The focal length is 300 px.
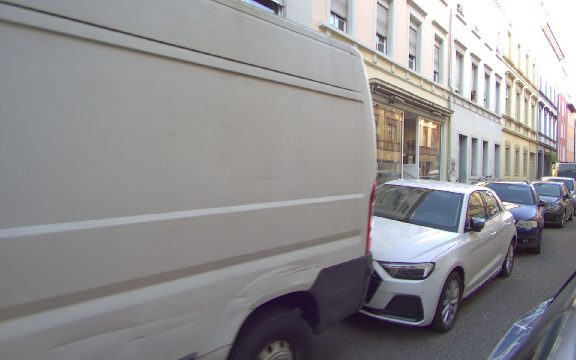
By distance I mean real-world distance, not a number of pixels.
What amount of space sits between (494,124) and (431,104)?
9170 millimetres

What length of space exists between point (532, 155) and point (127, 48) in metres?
30.9

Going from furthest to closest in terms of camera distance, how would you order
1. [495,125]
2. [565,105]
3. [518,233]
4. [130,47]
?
1. [565,105]
2. [495,125]
3. [518,233]
4. [130,47]

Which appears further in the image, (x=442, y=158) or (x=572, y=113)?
(x=572, y=113)

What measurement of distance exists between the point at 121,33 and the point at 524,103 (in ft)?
93.7

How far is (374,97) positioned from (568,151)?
51.4m

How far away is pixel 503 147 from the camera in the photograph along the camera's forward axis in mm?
18650

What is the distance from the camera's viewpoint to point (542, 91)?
2653 cm

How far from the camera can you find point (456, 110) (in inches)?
531

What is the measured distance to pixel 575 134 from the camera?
41543 mm

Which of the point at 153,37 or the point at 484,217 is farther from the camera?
the point at 484,217

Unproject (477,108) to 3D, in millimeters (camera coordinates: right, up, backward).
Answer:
(10101, 3423, -15542)

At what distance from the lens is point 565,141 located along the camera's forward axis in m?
36.5

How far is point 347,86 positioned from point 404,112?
9759mm

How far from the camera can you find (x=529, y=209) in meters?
6.15

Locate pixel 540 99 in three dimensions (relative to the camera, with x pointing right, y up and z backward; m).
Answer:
(22.03, 6.39, -25.62)

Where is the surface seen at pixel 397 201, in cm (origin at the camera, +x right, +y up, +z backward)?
(154, -33, -405)

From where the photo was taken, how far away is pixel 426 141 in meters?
13.8

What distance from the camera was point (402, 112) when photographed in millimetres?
10583

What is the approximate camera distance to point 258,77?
142cm

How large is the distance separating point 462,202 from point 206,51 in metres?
3.62

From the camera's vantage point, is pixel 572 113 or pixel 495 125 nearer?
pixel 495 125

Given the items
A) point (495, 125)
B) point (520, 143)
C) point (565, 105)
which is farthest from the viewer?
point (565, 105)
